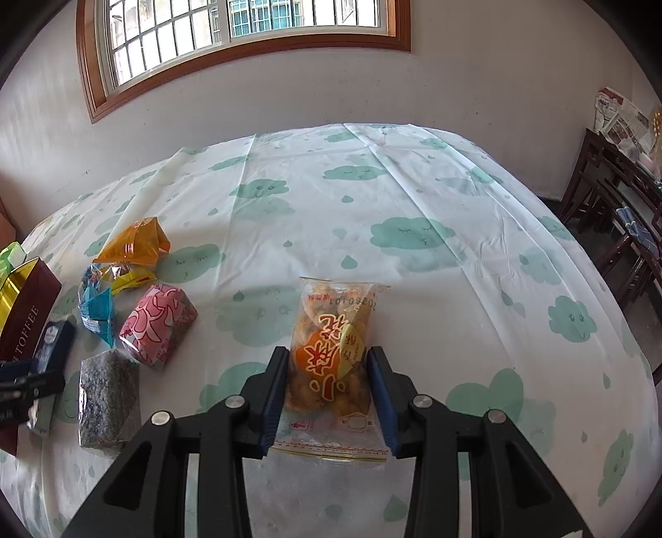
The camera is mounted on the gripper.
the pink packet at [159, 325] further than 20 cm from cam
No
Say the depth of the orange bag at [137, 244]. (in centimetres)
16.2
For the spot at pixel [340, 296] and the cloud-print tablecloth at [414, 248], whose distance to the camera is larger?
cloud-print tablecloth at [414, 248]
